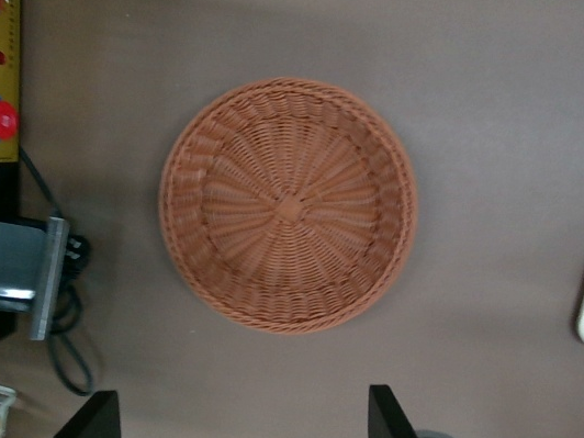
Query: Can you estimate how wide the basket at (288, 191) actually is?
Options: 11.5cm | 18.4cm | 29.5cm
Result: 29.5cm
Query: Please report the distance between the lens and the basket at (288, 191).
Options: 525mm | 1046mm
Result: 525mm
